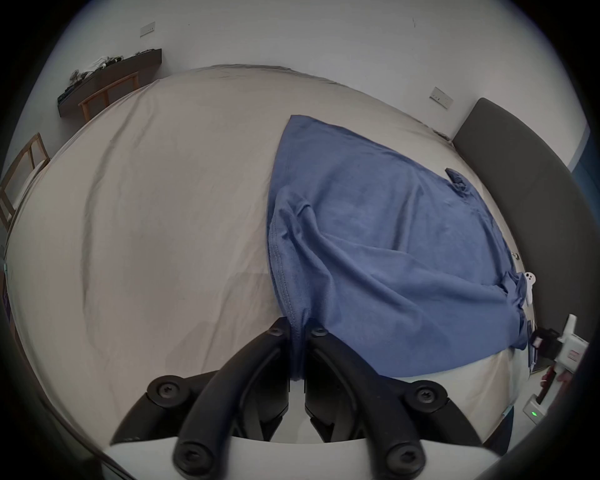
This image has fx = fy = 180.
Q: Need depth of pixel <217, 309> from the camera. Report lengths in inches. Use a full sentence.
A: In camera coordinates, pixel <217, 309> has a depth of 4.7 inches.
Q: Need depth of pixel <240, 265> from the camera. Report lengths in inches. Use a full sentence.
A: In camera coordinates, pixel <240, 265> has a depth of 5.5 inches.
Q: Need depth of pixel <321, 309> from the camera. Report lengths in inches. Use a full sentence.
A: In camera coordinates, pixel <321, 309> has a depth of 5.4 inches.
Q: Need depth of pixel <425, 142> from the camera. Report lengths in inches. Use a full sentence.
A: In camera coordinates, pixel <425, 142> has a depth of 20.7 inches.
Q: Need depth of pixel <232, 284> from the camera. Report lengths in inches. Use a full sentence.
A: In camera coordinates, pixel <232, 284> has a depth of 5.2 inches.
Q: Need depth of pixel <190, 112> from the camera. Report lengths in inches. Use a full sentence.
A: In camera coordinates, pixel <190, 112> has a depth of 10.6 inches.
